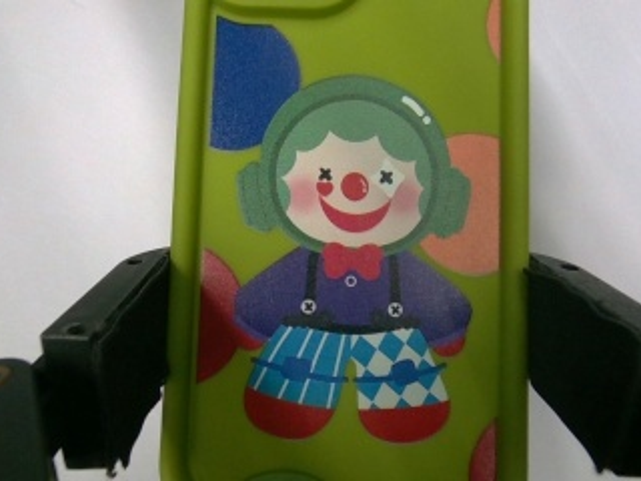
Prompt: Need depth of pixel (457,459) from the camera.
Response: 8.3 cm.

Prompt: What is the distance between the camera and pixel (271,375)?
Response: 8.2 cm.

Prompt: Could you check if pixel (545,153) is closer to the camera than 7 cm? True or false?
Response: False.

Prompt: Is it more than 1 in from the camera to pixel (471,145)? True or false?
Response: True.

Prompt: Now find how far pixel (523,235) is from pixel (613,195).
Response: 9.4 cm.

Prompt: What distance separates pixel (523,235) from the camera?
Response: 8.5 cm.

